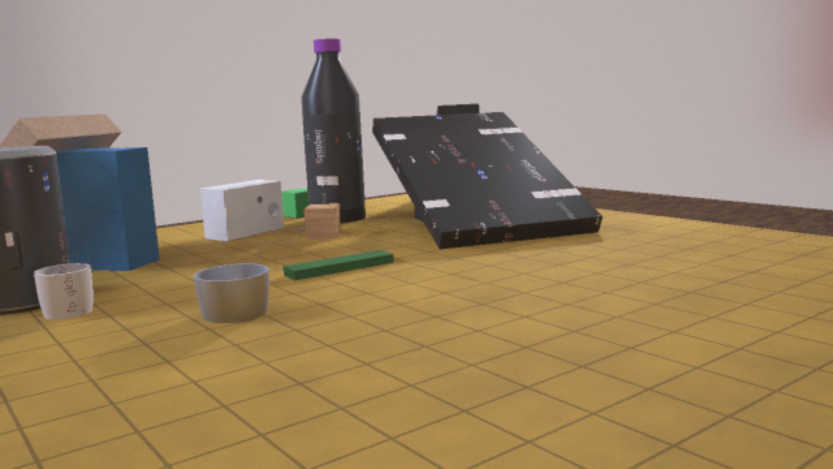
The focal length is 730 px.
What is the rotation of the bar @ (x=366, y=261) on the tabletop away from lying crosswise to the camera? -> 33°
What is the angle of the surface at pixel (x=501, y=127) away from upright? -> 66°
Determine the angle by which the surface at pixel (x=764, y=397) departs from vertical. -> 90°
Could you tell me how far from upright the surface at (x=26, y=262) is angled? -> 0°
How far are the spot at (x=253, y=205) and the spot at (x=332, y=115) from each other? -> 5.1 inches
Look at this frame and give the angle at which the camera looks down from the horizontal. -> 11°
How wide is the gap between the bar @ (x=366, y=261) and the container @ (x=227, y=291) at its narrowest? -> 2.5 inches
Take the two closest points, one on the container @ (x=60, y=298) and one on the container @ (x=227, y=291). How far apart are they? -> 3.1 inches
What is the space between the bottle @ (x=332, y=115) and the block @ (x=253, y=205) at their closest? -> 1.6 inches
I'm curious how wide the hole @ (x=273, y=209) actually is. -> 0.6 inches
